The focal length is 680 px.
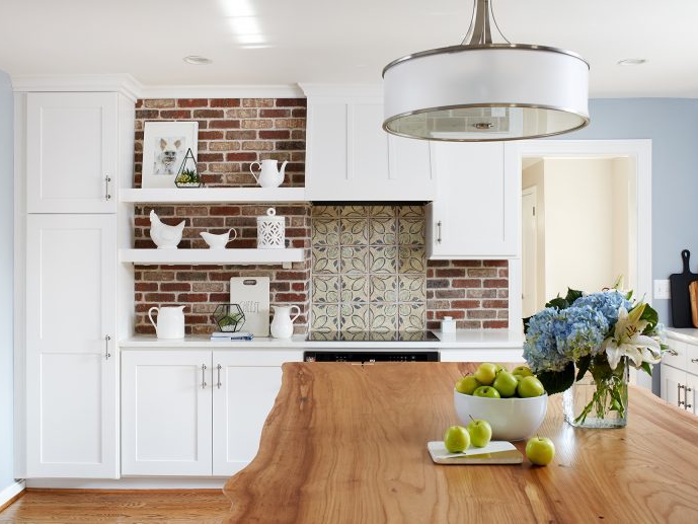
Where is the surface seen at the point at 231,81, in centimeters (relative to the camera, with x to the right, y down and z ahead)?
(-71, -108, 407)

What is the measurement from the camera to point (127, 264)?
13.7ft

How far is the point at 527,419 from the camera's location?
1.71 meters

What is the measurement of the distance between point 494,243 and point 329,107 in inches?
50.6

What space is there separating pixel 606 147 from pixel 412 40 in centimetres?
177

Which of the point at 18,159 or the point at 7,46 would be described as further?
the point at 18,159

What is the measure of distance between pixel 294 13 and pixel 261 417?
88.3 inches

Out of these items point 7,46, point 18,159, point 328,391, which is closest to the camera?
point 328,391

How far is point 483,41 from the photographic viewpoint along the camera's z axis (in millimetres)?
1800

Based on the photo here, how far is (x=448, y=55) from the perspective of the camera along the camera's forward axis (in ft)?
5.15

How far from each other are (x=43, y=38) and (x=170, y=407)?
2.10 meters

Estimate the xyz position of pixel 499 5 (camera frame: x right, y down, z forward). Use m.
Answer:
(0.61, -1.04, 2.77)

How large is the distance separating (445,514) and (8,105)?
3.68 metres

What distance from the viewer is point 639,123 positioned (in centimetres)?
435

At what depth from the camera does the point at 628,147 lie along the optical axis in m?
4.34

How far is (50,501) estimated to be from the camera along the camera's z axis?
3.90 meters

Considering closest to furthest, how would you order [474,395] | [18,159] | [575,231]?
1. [474,395]
2. [18,159]
3. [575,231]

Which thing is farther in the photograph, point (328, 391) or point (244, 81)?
point (244, 81)

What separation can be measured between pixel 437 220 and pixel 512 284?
72cm

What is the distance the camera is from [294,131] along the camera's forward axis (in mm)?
4263

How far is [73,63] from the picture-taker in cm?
367

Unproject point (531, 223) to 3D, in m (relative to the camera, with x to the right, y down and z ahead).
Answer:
(1.86, -0.39, 6.93)
